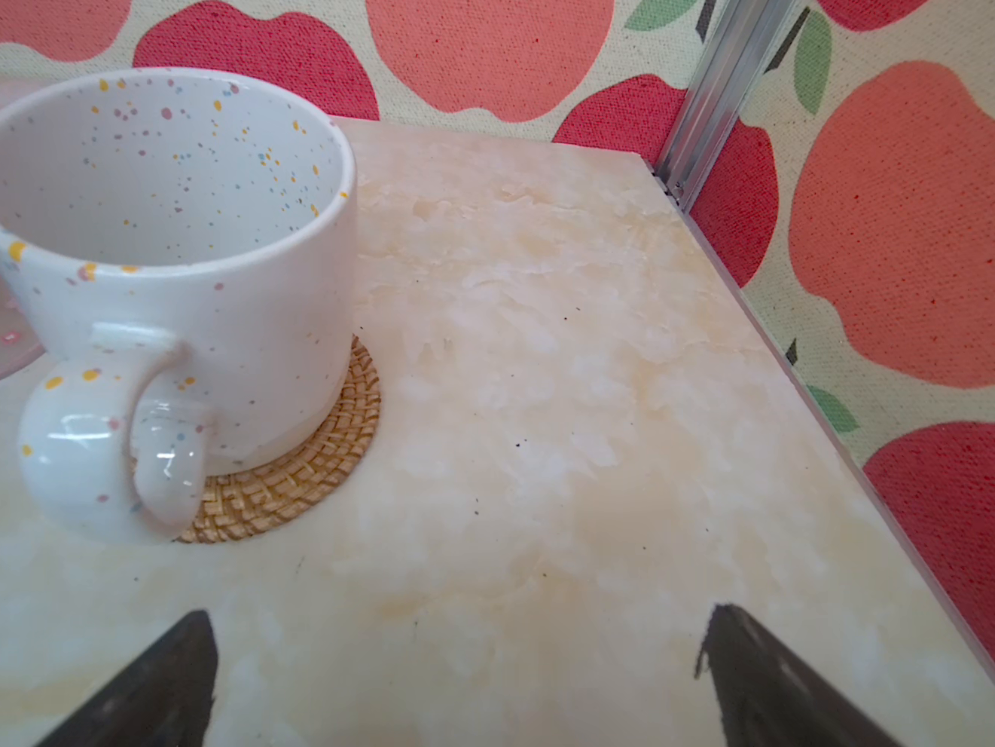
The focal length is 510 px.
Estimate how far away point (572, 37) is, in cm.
40.9
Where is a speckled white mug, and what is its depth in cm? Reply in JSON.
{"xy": [155, 193], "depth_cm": 17.2}
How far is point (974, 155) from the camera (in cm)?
26.4
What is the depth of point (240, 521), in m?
0.169
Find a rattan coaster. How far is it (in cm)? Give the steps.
Position in the image: (260, 497)
Opposite edges: (209, 543), (378, 381)
Span in the image = sqrt((378 - 209)^2 + (543 - 381)^2) = 234 px
Actual span ≈ 8.3 cm
Distance from the camera = focal length * actual span / span in the image = 510 * 8.3 / 234 = 18.1 cm
